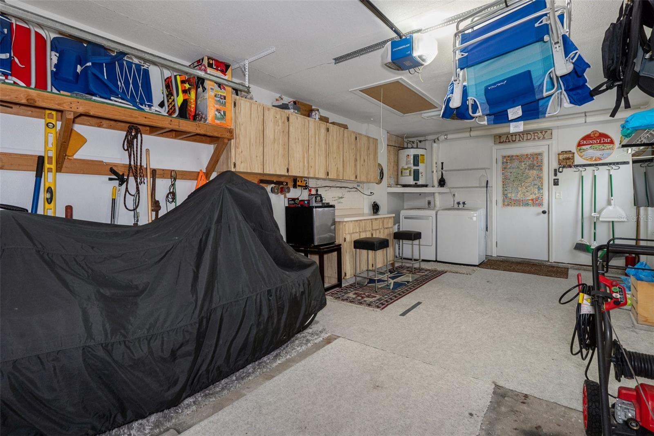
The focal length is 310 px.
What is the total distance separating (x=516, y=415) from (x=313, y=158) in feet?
11.1

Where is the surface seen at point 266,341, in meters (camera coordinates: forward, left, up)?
(2.24, 0.44, -0.90)

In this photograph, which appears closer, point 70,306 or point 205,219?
point 70,306

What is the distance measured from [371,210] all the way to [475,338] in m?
3.47

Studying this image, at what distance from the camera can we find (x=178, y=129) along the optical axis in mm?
2705

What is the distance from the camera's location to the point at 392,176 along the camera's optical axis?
6.54 metres

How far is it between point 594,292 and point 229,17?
2.90 meters

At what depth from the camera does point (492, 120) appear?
7.88 ft

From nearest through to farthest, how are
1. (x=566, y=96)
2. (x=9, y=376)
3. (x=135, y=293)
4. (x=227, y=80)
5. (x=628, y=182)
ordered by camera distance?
(x=9, y=376), (x=135, y=293), (x=566, y=96), (x=227, y=80), (x=628, y=182)

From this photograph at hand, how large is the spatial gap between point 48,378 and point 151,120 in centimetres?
193

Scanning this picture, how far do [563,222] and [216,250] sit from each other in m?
6.07

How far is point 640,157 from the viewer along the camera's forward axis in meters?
3.06

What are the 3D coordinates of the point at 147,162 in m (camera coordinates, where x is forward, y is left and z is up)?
(2.69, 1.57, 0.48)

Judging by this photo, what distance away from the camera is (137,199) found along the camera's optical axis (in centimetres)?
274

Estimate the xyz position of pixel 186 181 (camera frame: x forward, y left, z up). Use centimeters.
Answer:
(320, 145, 38)

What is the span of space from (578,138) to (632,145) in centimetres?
346

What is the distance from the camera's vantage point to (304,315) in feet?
8.63

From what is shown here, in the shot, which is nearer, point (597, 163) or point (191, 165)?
point (191, 165)

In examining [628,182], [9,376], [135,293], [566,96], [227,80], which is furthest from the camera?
[628,182]

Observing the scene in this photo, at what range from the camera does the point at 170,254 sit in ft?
6.22

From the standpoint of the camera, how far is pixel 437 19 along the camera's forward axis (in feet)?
8.21

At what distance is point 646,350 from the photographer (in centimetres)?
244

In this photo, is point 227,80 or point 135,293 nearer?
point 135,293
